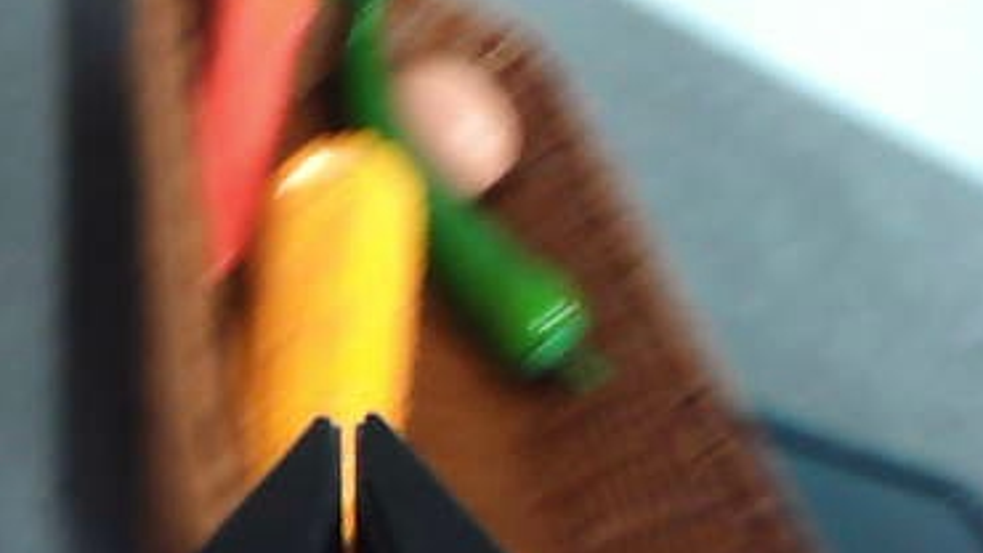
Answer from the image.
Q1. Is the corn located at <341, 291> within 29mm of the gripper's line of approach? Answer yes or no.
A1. no

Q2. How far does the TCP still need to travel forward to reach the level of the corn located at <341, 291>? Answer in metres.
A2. 0.170m from the fingertips.

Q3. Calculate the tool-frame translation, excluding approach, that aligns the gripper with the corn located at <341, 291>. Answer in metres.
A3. You'd move 0.003m to the left and 0.068m down.

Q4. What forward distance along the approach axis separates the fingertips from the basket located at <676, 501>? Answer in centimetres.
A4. That'd be 19.0cm.

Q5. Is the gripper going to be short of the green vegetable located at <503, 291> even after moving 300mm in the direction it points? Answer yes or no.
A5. no

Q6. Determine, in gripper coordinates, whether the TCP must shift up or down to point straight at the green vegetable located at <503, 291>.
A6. Move down.

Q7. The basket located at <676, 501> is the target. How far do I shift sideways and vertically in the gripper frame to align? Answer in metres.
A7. It's 0.094m to the right and 0.146m down.

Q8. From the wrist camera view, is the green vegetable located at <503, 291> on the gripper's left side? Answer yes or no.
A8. no

